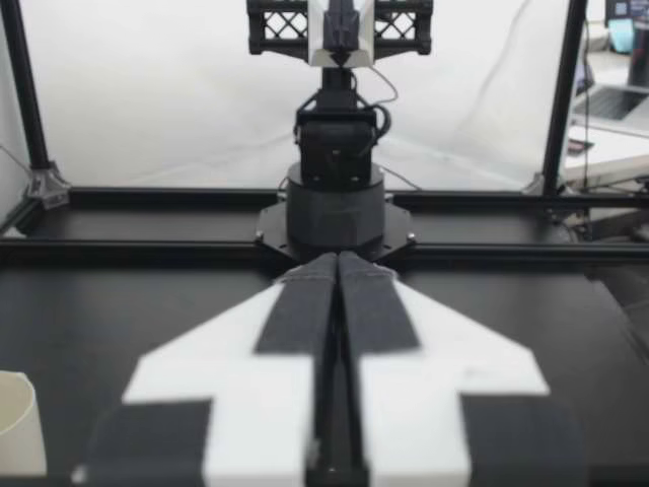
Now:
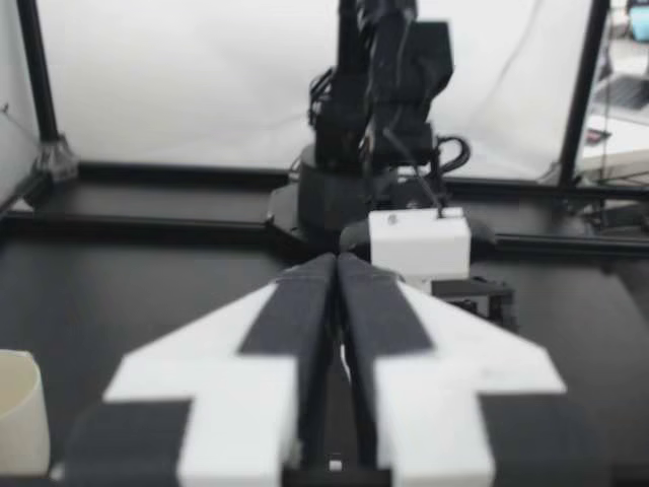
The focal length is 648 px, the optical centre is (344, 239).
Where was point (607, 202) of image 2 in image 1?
[592, 210]
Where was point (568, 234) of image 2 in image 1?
[552, 242]
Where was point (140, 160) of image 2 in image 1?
[130, 185]
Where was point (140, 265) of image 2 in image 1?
[132, 287]
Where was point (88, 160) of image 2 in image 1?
[79, 187]
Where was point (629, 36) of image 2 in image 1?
[609, 48]
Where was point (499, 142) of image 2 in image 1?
[482, 155]
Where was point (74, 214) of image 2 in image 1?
[67, 240]
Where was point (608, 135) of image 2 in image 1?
[590, 145]
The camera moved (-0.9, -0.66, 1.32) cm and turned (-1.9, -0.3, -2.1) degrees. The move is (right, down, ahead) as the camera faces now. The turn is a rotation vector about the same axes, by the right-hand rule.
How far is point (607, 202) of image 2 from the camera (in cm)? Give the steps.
Same point in image 1: (592, 210)
Lens distortion: small
Corrected for the turn = (592, 210) rotated by (1.9, 0.3, 2.1) degrees = (598, 198)
Parallax in x = 598 - 607 = -9 px, too small to triangulate
Depth: about 90.3 cm
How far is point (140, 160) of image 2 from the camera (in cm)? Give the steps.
Same point in image 1: (130, 185)
Lens distortion: small
Corrected for the turn = (130, 185) rotated by (1.9, 0.3, 2.1) degrees = (136, 156)
Parallax in x = 136 - 140 = -4 px, too small to triangulate
Depth: about 90.7 cm
